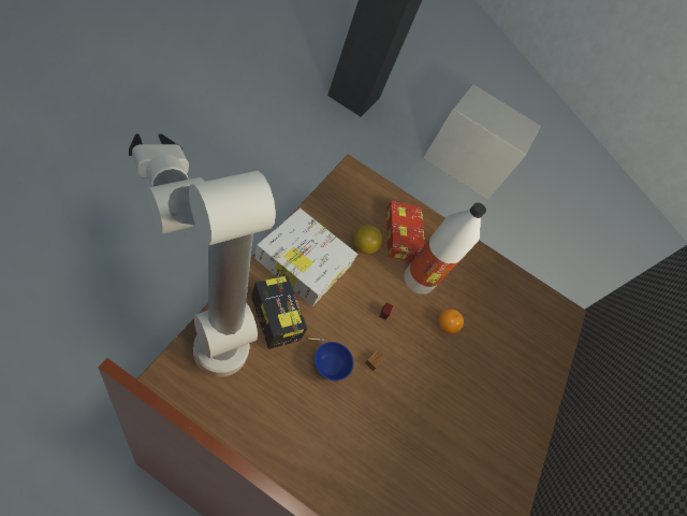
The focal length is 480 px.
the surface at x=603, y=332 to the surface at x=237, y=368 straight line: 905 mm.
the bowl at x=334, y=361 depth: 1074 mm.
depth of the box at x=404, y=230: 1295 mm.
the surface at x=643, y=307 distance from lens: 1126 mm.
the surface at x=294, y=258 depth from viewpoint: 1121 mm.
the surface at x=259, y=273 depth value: 1142 mm.
